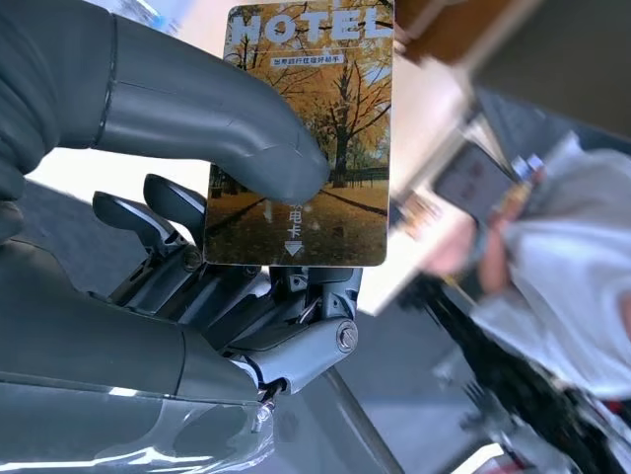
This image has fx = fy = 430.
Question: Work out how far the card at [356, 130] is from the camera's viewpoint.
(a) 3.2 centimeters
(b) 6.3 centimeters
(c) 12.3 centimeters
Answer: c

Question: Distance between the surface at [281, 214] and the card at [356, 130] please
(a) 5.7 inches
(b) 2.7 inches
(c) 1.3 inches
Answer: c

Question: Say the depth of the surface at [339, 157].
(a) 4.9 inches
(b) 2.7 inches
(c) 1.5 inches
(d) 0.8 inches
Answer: a

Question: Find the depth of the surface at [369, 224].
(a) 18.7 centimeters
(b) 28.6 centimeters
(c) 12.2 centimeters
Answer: c

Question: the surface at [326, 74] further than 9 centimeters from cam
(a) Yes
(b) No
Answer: a

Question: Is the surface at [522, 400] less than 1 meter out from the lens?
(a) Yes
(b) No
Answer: b

